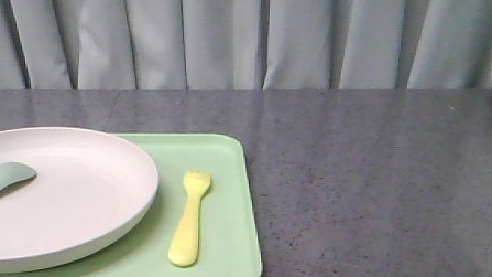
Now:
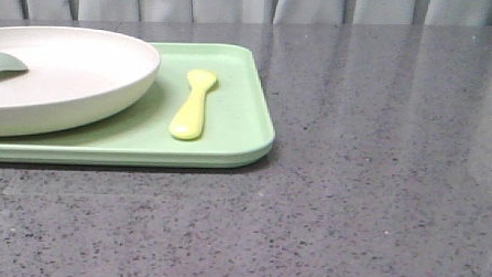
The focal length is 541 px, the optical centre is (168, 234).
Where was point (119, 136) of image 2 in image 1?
[123, 261]
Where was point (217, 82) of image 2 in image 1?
[210, 185]
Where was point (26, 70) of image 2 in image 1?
[36, 175]
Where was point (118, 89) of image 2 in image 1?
[121, 224]
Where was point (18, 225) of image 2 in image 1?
out of view
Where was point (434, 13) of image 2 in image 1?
[415, 79]
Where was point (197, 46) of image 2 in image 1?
[191, 135]
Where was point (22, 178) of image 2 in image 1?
out of view
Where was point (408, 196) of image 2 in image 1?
out of view
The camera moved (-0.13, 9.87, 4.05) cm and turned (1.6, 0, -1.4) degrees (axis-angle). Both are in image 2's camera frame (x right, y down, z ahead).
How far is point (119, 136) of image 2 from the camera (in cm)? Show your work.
Match in image 1: (123, 261)
Lens distortion: small
Without the rotation = (123, 261) rotated by (-1.6, 0, 1.4) degrees = (122, 275)
Disparity in y = 275 − 136 = 139 px
Pixels from centre = 275 − 234 = 41 px
Depth = (focal length × move down − pixels from centre × move ahead) ÷ disparity = (541 × 9.87 − 41 × 4.05) ÷ 139 = (5339.67 − 166.05) ÷ 139 = 5173.62 ÷ 139 = 37.2 cm
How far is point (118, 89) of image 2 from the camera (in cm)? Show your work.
Match in image 1: (121, 224)
Lens distortion: small
Without the rotation = (121, 224) rotated by (-1.6, 0, 1.4) degrees = (121, 238)
Disparity in y = 238 − 89 = 149 px
Pixels from centre = 238 − 234 = 4 px
Depth = (focal length × move down − pixels from centre × move ahead) ÷ disparity = (541 × 9.87 − 4 × 4.05) ÷ 149 = (5339.67 − 16.2) ÷ 149 = 5323.47 ÷ 149 = 35.7 cm
